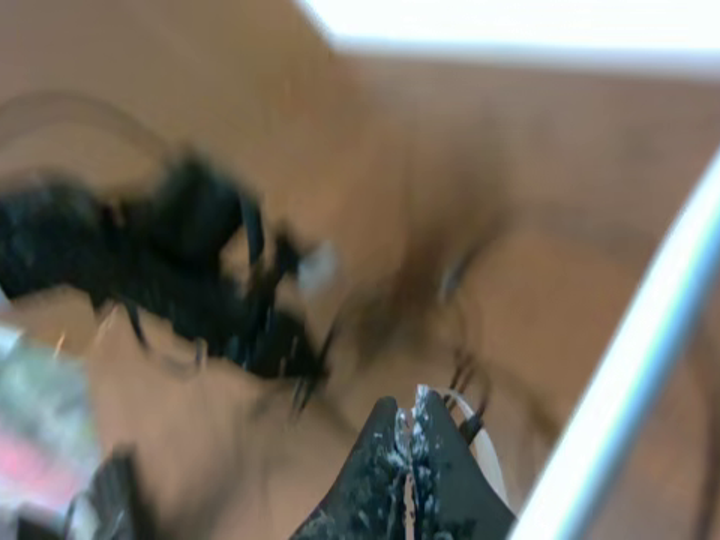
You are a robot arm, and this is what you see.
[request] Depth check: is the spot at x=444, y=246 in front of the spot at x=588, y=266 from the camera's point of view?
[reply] no
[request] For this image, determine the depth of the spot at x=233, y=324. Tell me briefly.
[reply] 15.3 in or so.
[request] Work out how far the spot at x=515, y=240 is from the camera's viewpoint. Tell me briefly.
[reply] 18.3 in from the camera.
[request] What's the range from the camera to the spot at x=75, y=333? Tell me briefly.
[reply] The spot at x=75, y=333 sits about 38.7 in away.
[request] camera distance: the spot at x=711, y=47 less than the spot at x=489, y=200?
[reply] yes
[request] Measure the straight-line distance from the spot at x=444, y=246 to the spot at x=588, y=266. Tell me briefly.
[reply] Roughly 6.2 in.
